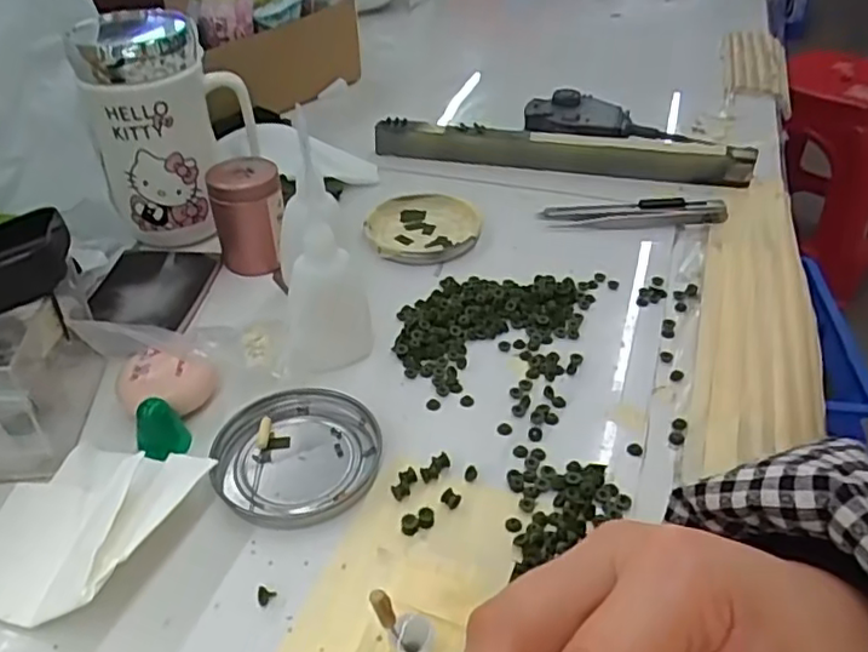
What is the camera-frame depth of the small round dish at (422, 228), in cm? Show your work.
Edge pixels: (363, 225), (482, 225)
Real size across the view ≈ 8.5 cm
Size in pixels = 482 - 363 = 119 px
Focal length ≈ 710 px
Distance from the camera = focal length · real size / size in pixels = 710 · 8.5 / 119 = 50.7 cm
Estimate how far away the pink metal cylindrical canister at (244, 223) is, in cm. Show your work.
Edge pixels: (239, 157), (263, 275)
Real size across the view ≈ 7.8 cm
Size in pixels = √((263 - 239)² + (275 - 157)²) = 120 px
Distance from the camera = focal length · real size / size in pixels = 710 · 7.8 / 120 = 46.1 cm
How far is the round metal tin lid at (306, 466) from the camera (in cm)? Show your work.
Edge pixels: (209, 455), (382, 455)
Real size across the view ≈ 8.3 cm
Size in pixels = 382 - 209 = 173 px
Distance from the camera = focal length · real size / size in pixels = 710 · 8.3 / 173 = 34.1 cm
